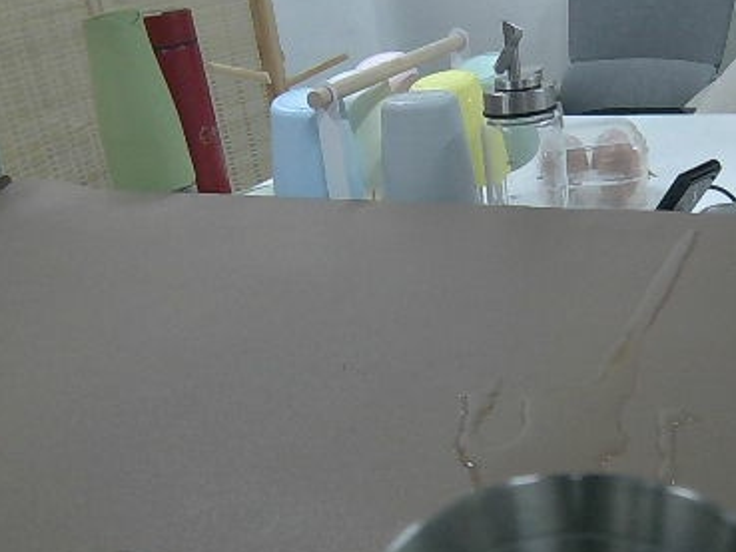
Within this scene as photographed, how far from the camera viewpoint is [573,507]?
118 millimetres

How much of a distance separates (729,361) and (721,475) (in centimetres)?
8.3

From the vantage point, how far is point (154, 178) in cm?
83.2

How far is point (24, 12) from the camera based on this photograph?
4.803 feet

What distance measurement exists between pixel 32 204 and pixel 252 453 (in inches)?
19.13

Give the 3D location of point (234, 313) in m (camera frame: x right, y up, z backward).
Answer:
(-0.070, -0.021, -0.502)

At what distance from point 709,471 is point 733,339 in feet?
0.330

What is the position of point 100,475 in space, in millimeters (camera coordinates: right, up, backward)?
(-102, -77, -367)

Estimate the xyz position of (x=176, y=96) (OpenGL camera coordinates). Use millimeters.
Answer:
(-169, 159, -868)

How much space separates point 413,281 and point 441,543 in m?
0.390

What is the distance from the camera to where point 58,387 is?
1.468 ft

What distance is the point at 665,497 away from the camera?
110 mm

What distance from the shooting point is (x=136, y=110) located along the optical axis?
81.2 cm

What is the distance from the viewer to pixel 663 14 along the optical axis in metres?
2.151

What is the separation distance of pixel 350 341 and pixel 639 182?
515 mm

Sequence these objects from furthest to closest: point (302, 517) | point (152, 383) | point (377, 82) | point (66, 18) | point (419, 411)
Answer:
point (66, 18) > point (377, 82) > point (152, 383) > point (419, 411) > point (302, 517)

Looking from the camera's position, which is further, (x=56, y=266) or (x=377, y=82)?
(x=377, y=82)

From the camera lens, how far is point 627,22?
2.210m

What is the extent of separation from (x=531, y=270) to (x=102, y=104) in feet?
1.518

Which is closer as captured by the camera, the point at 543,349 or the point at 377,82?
the point at 543,349

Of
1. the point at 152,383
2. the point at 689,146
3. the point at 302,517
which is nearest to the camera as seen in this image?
the point at 302,517

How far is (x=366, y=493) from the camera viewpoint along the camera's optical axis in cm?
32.4
